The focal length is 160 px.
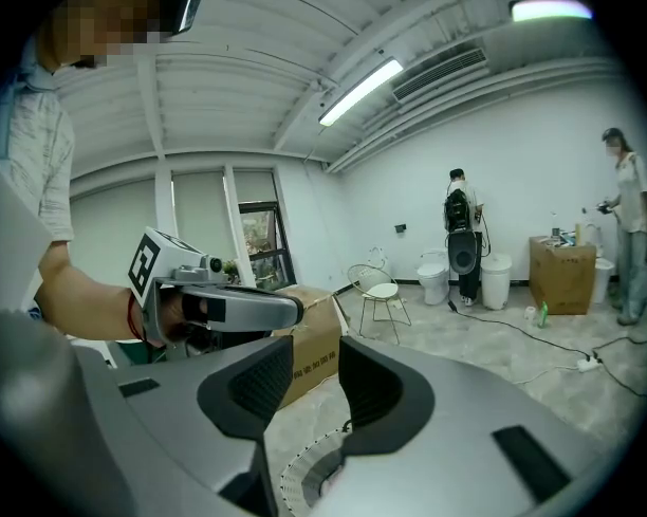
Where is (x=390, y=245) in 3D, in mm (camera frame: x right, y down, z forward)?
(1260, -237, 2881)

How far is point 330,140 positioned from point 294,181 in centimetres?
101.8

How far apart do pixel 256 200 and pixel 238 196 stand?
305 mm

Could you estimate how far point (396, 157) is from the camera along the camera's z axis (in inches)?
92.19

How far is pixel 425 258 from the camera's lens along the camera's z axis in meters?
2.218

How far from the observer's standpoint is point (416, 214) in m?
2.385

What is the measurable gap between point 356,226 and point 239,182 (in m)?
2.424

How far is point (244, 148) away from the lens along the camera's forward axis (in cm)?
193.6

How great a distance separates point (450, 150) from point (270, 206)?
9.782ft

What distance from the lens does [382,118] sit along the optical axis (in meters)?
1.924

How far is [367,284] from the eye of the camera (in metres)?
2.781

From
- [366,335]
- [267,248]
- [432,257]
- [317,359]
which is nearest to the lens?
[317,359]

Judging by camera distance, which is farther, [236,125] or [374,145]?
[374,145]

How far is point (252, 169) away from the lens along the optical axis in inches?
93.62

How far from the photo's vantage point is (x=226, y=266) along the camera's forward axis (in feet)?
6.983

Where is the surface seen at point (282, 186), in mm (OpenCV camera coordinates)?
(-687, -1226, 2533)

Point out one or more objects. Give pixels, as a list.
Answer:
- wire chair (382, 291)

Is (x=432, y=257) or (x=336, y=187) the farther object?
(x=336, y=187)
